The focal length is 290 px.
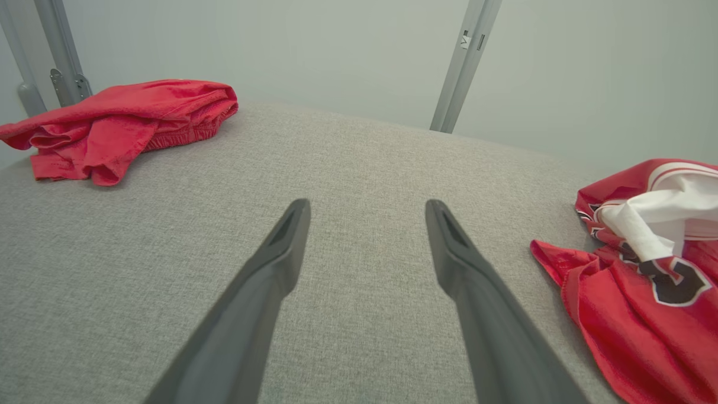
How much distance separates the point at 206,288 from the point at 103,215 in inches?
4.45

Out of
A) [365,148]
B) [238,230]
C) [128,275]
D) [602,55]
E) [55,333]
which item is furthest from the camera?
[602,55]

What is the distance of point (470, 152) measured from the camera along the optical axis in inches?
16.20

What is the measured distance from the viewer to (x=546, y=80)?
27.82 inches

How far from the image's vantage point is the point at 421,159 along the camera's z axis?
0.364 metres

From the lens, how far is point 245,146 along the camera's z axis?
32.1 cm

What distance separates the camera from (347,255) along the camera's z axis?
0.740 feet

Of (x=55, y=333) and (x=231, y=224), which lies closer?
(x=55, y=333)

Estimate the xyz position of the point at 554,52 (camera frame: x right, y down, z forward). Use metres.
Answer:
(0.468, -0.358, 0.666)

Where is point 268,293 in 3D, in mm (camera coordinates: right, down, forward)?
(-23, 23, 73)

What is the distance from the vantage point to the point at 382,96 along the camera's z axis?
74.2 centimetres

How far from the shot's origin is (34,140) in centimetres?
23.8

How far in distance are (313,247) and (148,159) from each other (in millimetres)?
197

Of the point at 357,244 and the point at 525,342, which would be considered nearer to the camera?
the point at 525,342

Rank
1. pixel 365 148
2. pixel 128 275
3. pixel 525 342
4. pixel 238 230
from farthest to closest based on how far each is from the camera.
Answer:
1. pixel 365 148
2. pixel 238 230
3. pixel 128 275
4. pixel 525 342

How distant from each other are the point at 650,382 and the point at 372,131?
369 millimetres

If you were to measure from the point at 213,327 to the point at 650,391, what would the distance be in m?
0.260

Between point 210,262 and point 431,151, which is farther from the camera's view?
point 431,151

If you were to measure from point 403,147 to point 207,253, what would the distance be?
0.271m

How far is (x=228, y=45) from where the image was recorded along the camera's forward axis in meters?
0.684

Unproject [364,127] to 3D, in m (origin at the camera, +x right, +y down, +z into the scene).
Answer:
(0.009, -0.113, 0.431)

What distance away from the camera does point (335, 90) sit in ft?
2.421

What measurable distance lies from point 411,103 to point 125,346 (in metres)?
0.734
